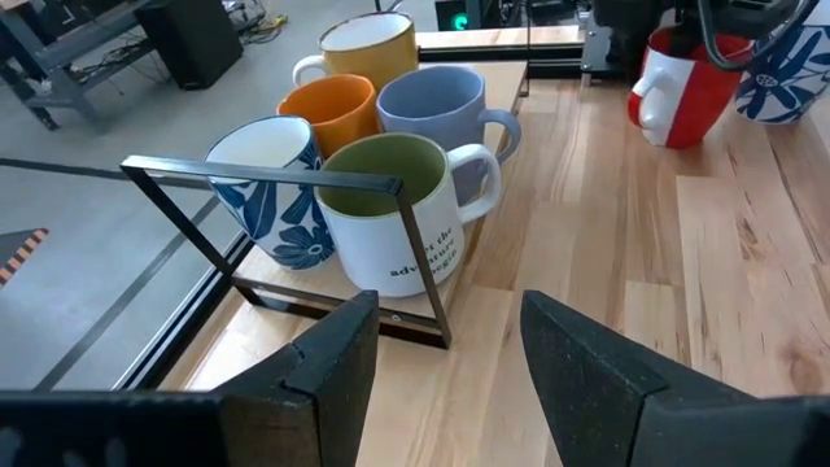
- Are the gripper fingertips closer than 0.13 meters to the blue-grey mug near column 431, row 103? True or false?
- false
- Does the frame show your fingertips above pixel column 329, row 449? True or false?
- True.
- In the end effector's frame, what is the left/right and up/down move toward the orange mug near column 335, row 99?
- Move the gripper 0.088 meters left and 0.043 meters up.
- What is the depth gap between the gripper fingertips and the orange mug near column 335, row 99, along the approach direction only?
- 0.310 meters or so.
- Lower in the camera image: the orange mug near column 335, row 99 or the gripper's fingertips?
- In the camera image, the gripper's fingertips appear lower than the orange mug near column 335, row 99.
